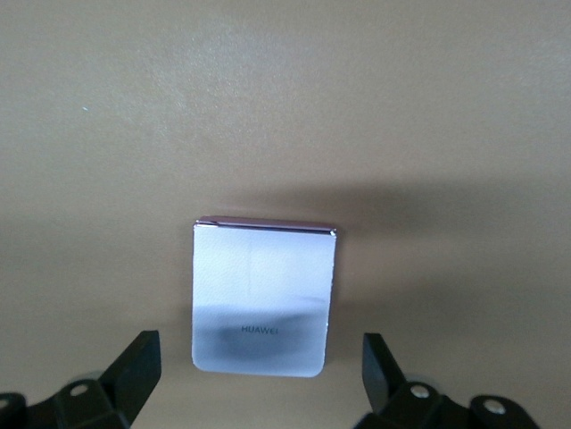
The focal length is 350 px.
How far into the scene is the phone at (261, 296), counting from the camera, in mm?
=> 182 mm.
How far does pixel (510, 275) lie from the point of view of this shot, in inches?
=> 7.5 in.
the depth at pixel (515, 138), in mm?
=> 178 mm.
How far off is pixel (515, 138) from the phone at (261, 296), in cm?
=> 15.6 cm.
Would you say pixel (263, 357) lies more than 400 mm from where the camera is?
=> No.
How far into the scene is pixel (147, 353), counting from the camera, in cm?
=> 13.6 cm.
